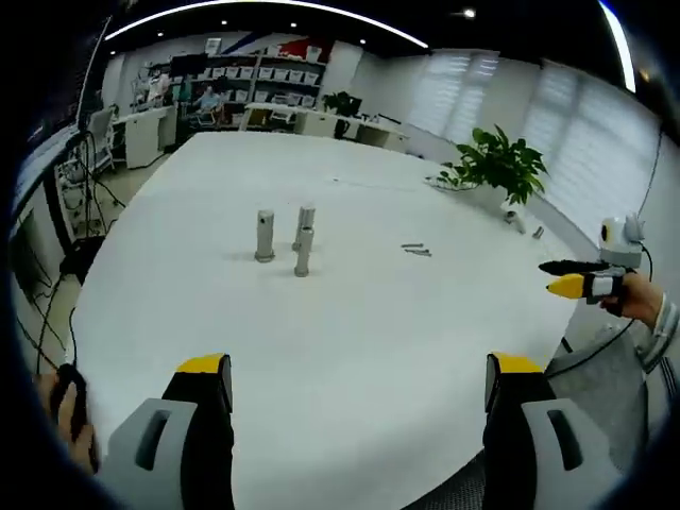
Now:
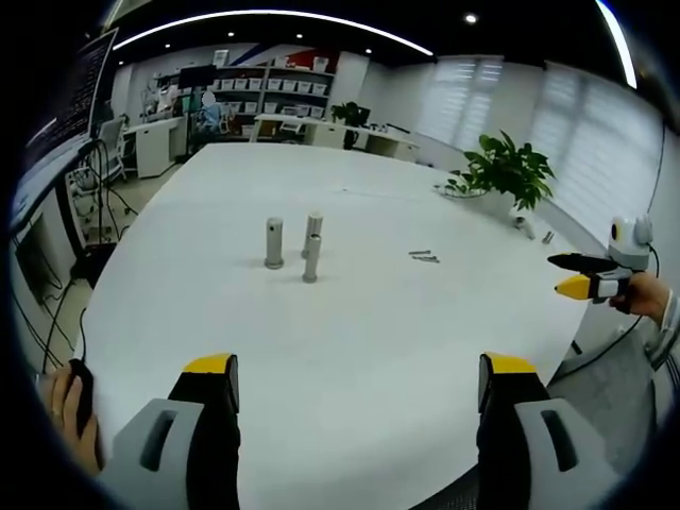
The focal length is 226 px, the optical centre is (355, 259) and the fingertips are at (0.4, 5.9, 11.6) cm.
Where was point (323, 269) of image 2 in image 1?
[315, 262]
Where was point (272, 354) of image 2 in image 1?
[263, 349]
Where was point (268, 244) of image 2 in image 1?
[258, 237]
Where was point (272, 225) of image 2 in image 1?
[263, 217]
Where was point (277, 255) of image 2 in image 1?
[268, 248]
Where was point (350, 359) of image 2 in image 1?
[339, 354]
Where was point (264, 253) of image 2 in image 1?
[254, 246]
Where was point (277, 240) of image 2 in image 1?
[268, 233]
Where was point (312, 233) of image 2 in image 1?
[304, 225]
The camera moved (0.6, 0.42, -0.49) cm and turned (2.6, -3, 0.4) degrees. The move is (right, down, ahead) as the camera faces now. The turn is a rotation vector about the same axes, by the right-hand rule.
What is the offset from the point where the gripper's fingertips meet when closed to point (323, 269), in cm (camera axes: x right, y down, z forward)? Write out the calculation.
In image 1: (315, 262)
Lens distortion: small
Without the rotation = (315, 262) rotated by (-2.6, 3, -0.4) degrees = (327, 272)
Shift in x = 327 - 323 = 4 px, too small to triangulate
Depth ~ 30.3 cm
Right of the camera = (x - centre x) * depth / focal length = (323 - 355) * 30.3 / 226 = -4.3 cm
Down from the camera = (y - centre y) * depth / focal length = (269 - 259) * 30.3 / 226 = 1.3 cm
Offset = (right, down, depth) - fingertips = (-4.3, 1.3, 30.3) - (0.4, 5.9, 11.6) = (-4.7, -4.6, 18.7) cm
Between the fingers? no
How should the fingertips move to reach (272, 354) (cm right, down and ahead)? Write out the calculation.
In image 1: (263, 349)
Lens distortion: too large to triangulate
Depth ~ 18.8 cm
Right of the camera ~ -7.8 cm
Down from the camera ~ 8.9 cm
Offset = (right, down, depth) - fingertips = (-7.8, 8.9, 18.8) - (0.4, 5.9, 11.6) = (-8.2, 3.0, 7.2) cm
Between the fingers? no
